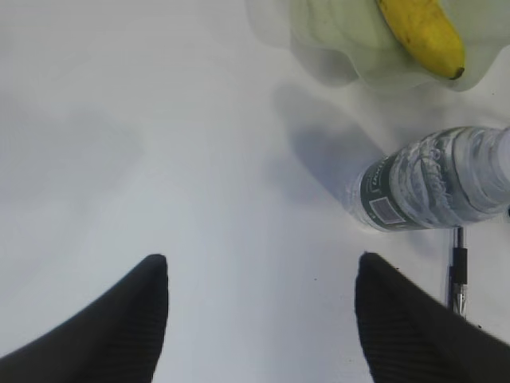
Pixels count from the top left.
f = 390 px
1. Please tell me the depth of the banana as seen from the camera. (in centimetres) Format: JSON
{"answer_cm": 33.1}
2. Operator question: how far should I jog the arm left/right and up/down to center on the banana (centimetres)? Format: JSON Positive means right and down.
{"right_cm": 13.3, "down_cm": -7.5}
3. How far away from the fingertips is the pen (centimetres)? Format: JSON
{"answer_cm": 27.6}
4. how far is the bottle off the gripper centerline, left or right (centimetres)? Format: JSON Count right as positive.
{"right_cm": 10.2}
